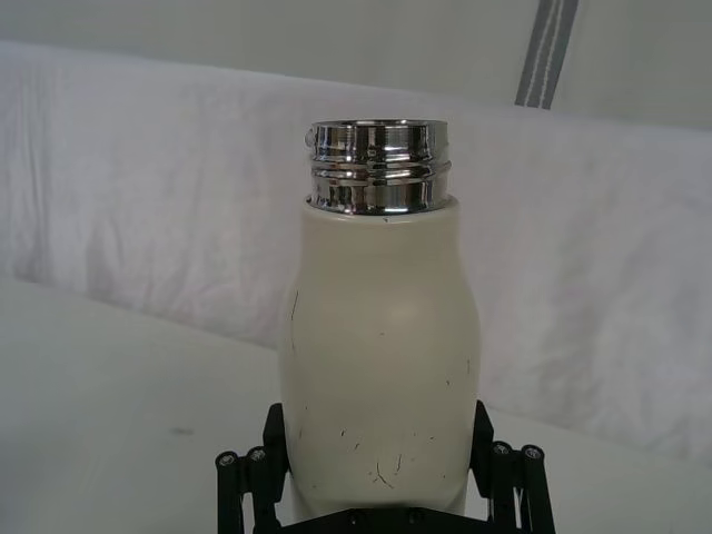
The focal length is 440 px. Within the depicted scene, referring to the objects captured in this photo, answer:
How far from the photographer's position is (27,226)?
0.656m

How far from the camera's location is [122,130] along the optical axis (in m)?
0.572

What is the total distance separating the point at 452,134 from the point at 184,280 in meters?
0.405

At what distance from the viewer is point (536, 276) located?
0.481 meters

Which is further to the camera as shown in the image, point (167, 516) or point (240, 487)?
point (167, 516)

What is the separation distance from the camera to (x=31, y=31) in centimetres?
86.1

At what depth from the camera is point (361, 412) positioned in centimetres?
13.0

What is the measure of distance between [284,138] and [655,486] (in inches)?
20.23

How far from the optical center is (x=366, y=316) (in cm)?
12.2

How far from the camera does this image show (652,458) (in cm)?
42.3

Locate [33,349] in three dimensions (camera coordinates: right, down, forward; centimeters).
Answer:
(-33.9, 7.9, 45.2)

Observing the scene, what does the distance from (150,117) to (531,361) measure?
55.8cm

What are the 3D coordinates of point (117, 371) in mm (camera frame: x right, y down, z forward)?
(-244, 98, 438)

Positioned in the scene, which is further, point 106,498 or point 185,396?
point 185,396

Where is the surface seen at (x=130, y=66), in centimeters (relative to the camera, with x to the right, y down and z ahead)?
(-28.8, -26.2, 54.6)

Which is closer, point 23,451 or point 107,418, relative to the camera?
point 23,451

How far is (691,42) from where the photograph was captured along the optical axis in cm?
58.2

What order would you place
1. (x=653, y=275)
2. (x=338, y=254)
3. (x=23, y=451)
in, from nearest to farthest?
1. (x=338, y=254)
2. (x=23, y=451)
3. (x=653, y=275)

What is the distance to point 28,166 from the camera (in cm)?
62.8

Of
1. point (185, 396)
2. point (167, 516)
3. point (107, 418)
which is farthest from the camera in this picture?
point (185, 396)

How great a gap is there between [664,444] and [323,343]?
0.537 meters

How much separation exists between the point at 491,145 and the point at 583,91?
27.9cm

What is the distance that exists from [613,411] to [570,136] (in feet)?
1.023
